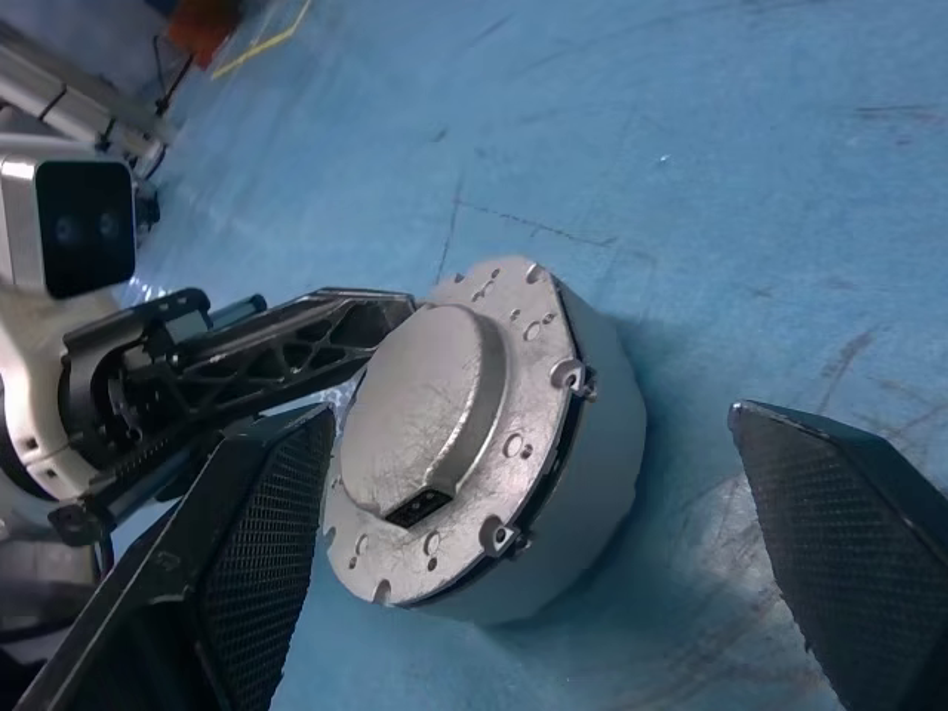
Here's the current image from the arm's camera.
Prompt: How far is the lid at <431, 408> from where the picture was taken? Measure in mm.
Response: 137 millimetres.

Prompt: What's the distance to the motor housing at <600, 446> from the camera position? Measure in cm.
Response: 13.1 centimetres.

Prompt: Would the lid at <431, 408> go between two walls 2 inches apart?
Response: No.

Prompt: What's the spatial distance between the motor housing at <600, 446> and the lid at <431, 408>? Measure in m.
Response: 0.039 metres.

